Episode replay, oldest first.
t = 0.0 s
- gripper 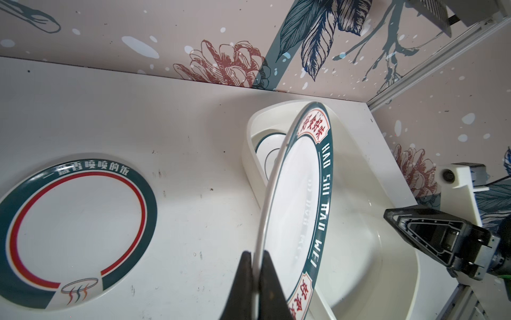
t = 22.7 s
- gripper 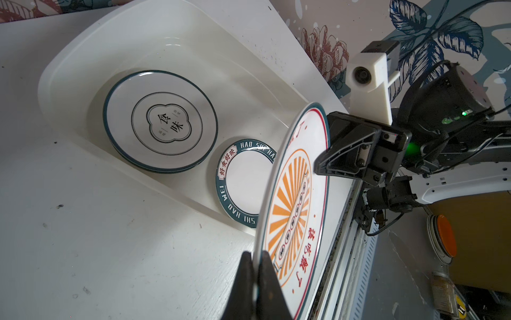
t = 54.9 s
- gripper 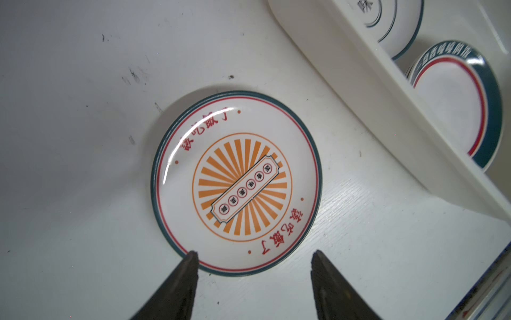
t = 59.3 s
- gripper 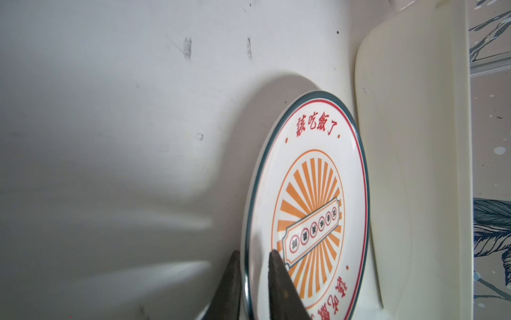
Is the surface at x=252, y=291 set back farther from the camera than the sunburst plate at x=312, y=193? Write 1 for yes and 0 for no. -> 0
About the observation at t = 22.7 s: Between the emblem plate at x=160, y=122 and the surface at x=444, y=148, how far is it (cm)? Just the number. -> 45.8
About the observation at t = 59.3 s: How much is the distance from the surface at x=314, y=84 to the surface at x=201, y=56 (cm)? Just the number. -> 11.0
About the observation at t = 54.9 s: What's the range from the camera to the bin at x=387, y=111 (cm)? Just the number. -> 18.0
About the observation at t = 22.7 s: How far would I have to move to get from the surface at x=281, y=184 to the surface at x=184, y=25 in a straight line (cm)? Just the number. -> 39.7
